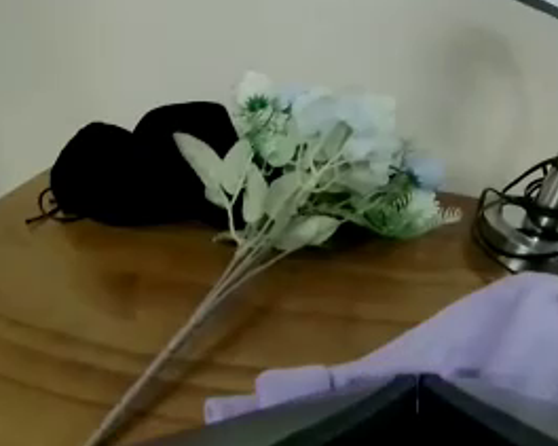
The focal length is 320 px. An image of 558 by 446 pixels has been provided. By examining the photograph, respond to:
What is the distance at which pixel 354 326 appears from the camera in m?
0.182

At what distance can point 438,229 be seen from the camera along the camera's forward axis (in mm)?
281

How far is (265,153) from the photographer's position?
0.792ft

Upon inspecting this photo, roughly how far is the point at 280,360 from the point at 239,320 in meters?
0.036

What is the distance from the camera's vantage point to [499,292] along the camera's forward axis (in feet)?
0.407

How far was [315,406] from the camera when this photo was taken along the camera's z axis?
8.6 centimetres

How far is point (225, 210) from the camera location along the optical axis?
0.807 feet

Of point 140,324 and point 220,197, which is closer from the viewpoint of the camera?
point 140,324

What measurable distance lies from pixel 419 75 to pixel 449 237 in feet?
0.609

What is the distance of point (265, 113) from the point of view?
26.9 cm

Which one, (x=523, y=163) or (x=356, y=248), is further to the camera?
(x=523, y=163)

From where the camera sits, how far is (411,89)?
1.039 feet

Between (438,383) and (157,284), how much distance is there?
177 millimetres

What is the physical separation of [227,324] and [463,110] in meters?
0.327

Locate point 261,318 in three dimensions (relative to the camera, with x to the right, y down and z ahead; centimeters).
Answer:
(-1.2, 5.4, 18.9)

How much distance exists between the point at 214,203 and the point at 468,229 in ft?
0.784

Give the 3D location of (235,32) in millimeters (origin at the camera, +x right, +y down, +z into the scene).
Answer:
(-58, -201, 332)

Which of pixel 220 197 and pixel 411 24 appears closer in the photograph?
pixel 220 197

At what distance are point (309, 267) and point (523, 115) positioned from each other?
1.043 ft

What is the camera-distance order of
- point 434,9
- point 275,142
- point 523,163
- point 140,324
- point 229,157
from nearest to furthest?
point 140,324 → point 229,157 → point 275,142 → point 434,9 → point 523,163

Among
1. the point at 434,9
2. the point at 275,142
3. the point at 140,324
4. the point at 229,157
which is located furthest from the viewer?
the point at 434,9

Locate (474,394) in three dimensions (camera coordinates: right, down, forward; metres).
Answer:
(0.053, 0.053, 0.075)

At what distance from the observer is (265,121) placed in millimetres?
260
